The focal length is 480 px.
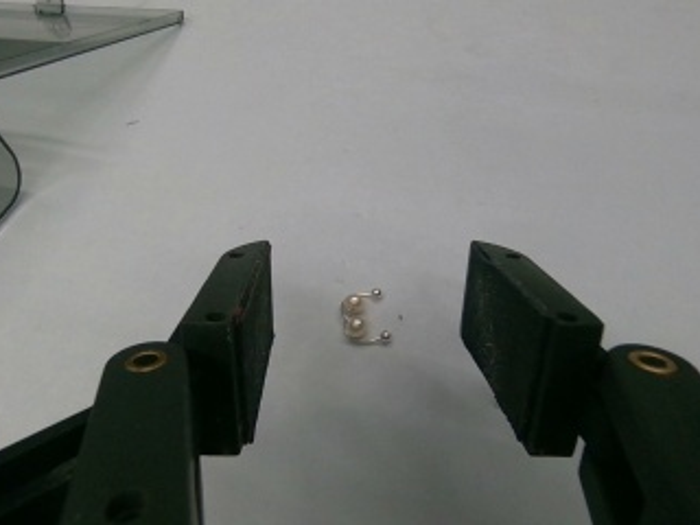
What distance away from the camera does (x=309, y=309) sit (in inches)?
5.26

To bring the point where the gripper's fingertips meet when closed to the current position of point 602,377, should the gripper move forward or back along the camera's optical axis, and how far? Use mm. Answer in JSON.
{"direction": "back", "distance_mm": 45}

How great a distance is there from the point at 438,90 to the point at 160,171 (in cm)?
11.2

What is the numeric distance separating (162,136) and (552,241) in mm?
148

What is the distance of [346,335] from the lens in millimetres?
128

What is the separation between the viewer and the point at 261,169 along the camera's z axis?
0.170m

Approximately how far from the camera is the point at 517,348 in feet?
0.257

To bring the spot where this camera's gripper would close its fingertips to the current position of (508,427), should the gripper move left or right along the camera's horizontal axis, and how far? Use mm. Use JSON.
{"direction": "right", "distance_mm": 33}

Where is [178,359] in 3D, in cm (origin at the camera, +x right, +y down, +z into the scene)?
(-2.4, 1.4, 6.6)

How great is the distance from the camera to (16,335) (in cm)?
13.5

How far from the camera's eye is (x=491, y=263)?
0.290ft

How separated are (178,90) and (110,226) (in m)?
0.078

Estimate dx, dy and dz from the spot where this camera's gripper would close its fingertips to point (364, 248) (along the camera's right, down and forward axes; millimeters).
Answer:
(0, -11, 33)

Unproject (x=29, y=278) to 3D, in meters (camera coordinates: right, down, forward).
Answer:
(-0.103, 0.005, 0.148)

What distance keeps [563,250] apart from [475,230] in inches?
0.98

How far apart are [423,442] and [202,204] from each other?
4.13 inches

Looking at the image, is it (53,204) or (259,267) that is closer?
(259,267)

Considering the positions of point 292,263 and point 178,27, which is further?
point 178,27

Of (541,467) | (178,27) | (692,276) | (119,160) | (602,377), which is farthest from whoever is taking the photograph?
(178,27)

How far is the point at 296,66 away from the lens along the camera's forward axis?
20.8 cm

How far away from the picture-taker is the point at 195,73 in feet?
0.692

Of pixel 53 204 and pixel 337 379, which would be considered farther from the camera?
pixel 53 204

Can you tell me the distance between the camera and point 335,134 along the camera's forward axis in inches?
7.02

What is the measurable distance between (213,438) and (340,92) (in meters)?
0.157

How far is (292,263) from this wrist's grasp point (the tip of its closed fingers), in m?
0.038

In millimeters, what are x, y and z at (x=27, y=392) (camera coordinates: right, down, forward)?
(-87, 35, 124)

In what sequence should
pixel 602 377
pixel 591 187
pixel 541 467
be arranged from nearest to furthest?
pixel 602 377, pixel 541 467, pixel 591 187
